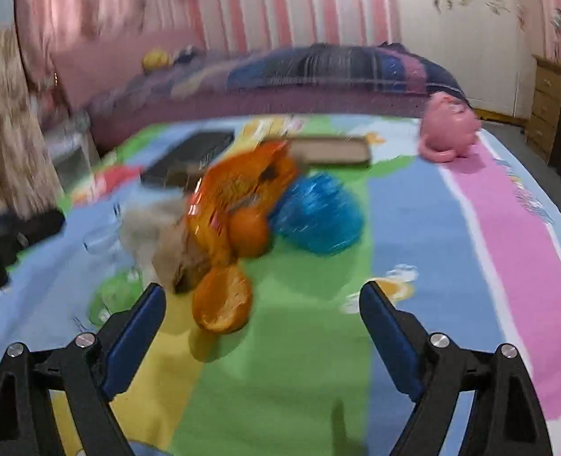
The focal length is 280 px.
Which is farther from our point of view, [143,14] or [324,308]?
[143,14]

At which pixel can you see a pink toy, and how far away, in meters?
[449,128], 0.281 meters

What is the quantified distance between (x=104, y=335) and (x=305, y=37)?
3.16 m

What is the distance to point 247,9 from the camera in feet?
7.66

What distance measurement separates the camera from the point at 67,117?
4.584 feet

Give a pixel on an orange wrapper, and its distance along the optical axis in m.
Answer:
(242, 187), 0.207 m

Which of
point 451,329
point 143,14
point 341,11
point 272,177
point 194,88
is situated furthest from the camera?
point 341,11

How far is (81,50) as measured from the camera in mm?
1301

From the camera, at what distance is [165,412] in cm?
11.9

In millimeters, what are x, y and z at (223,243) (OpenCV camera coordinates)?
(-38, 11, 180)

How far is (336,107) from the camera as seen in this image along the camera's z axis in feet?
3.28

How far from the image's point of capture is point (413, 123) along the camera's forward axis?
0.40 meters

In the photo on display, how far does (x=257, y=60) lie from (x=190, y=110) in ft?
1.48

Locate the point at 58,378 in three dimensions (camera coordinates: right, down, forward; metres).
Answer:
(-0.063, 0.046, 0.052)

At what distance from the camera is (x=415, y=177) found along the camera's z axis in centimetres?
27.7

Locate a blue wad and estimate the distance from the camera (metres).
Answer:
(318, 214), 0.186 metres

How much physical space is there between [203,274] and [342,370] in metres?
0.11

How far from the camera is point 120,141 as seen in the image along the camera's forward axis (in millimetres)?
1384

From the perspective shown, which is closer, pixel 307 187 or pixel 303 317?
pixel 303 317

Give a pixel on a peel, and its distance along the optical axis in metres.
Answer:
[221, 300], 0.154 metres

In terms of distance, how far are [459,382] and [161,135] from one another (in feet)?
1.88
